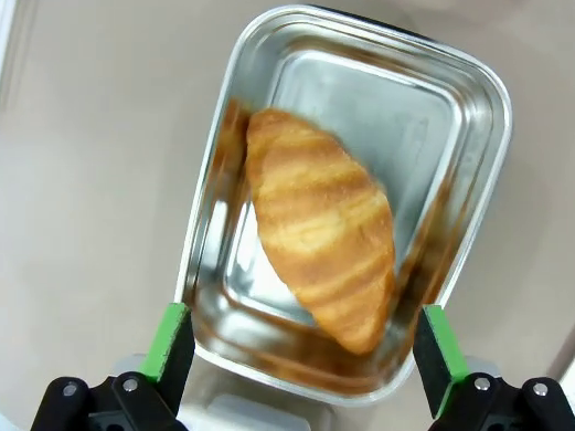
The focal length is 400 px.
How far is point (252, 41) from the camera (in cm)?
16.5
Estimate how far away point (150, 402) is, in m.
0.083
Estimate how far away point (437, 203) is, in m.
0.213
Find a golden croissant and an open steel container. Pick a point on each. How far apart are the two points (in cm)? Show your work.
Golden croissant: at (319, 229), depth ≈ 18.3 cm
Open steel container: at (485, 96), depth ≈ 16.6 cm
Offset in the image plane ≈ 9.6 cm
Depth offset = 18.3 − 16.6 = 1.7 cm
Distance = √(offset in the image plane² + depth offset²) = √(9.6² + 1.7²) = 9.7 cm
